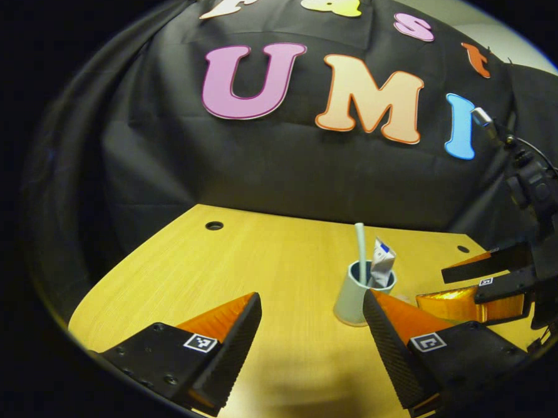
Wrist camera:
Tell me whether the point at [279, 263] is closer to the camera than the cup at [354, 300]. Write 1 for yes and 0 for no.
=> 0
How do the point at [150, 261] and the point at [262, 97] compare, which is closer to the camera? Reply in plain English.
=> From the camera's viewpoint, the closer of the point at [150, 261] and the point at [262, 97] is the point at [150, 261].
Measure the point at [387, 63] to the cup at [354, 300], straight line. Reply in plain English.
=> The direct distance between the point at [387, 63] and the cup at [354, 300] works out to 71 centimeters.
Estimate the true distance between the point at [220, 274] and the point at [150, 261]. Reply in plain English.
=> The Euclidean distance from the point at [220, 274] to the point at [150, 261] measures 16 centimeters.
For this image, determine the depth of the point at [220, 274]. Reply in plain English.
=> In camera coordinates, the point at [220, 274] has a depth of 36 centimeters.
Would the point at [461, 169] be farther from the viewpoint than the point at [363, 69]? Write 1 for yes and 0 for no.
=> 1
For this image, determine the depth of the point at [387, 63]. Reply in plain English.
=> The distance between the lens and the point at [387, 63] is 39 centimeters.
